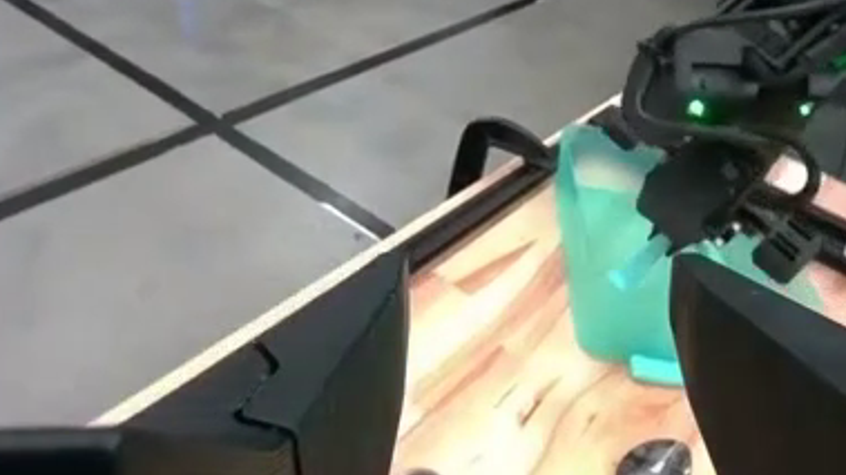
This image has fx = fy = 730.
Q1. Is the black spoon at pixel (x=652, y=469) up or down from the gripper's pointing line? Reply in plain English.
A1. In the gripper's frame, the vertical direction toward the black spoon at pixel (x=652, y=469) is down.

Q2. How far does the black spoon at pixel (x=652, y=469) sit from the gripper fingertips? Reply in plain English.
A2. The black spoon at pixel (x=652, y=469) sits 40.4 cm from the gripper's fingertips.

